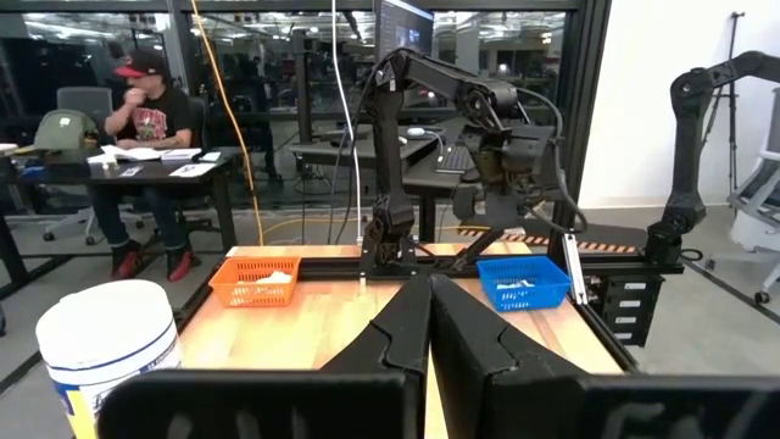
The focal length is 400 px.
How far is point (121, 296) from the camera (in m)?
0.411
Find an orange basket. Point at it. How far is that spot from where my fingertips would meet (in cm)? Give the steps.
Where the fingertips would meet: at (429, 292), depth ≈ 11.0 cm
Orange basket: at (239, 292), depth ≈ 74.6 cm
Ahead = object depth - fingertip depth = 74.6 - 11.0 = 63.6 cm
Right of the fingertips ≈ -30.2 cm
Down from the fingertips ≈ 11.1 cm
Straight-line distance = sqrt(ahead^2 + right^2 + down^2) = sqrt(63.6^2 + (-30.2)^2 + 11.1^2) = 71.3 cm
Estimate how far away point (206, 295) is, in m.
0.779
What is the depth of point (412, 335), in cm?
6.8
